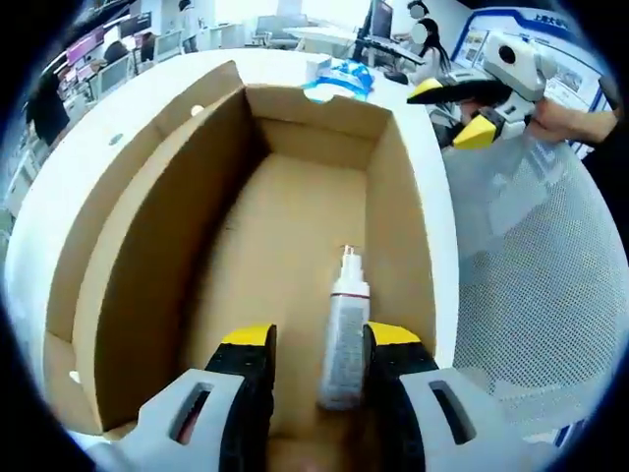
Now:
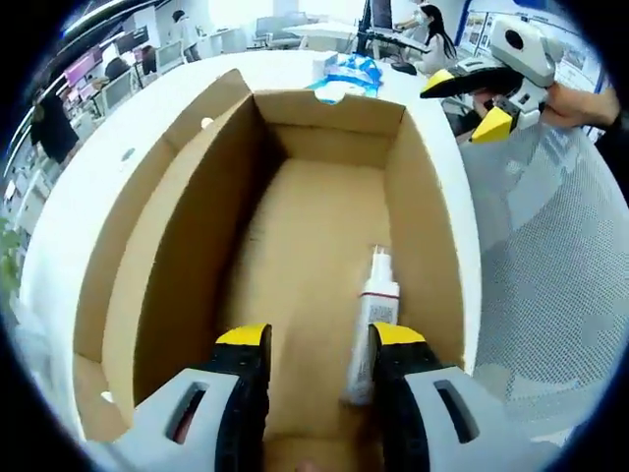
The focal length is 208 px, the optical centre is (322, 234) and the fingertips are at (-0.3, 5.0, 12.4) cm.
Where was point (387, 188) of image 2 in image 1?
[368, 190]
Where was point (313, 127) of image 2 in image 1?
[299, 124]
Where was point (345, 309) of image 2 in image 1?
[316, 308]
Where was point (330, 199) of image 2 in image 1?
[309, 196]
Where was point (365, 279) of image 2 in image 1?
[335, 278]
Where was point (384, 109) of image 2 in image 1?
[371, 113]
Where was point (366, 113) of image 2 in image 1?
[353, 116]
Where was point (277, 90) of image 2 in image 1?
[269, 85]
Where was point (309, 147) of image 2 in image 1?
[293, 144]
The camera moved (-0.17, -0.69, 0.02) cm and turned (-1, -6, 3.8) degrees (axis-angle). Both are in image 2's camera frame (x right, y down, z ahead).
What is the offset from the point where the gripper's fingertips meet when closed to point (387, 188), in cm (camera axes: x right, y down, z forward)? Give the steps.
Match in image 1: (368, 190)
Lens distortion: small
Without the rotation = (368, 190) rotated by (1, 6, -3.8) degrees = (388, 181)
Disparity in y = 181 - 188 = -7 px, too small to triangulate
Depth by eye ≈ 21.5 cm
Right of the camera ≈ 7.2 cm
Down from the camera ≈ -5.0 cm
Offset = (right, down, depth) - fingertips = (7.2, -5.0, 21.5) - (-0.3, 5.0, 12.4) = (7.5, -10.0, 9.1) cm
Would the fingertips close on that exact spot? no
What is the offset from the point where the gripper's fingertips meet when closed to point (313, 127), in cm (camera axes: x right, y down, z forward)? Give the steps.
Match in image 1: (299, 124)
Lens distortion: small
Without the rotation = (299, 124) rotated by (1, 6, -3.8) degrees = (313, 121)
Disparity in y = 121 - 127 = -6 px, too small to triangulate
Depth by eye ≈ 19.4 cm
Right of the camera ≈ -0.9 cm
Down from the camera ≈ -11.0 cm
Offset = (right, down, depth) - fingertips = (-0.9, -11.0, 19.4) - (-0.3, 5.0, 12.4) = (-0.6, -16.0, 7.0) cm
Would the fingertips close on that exact spot? no
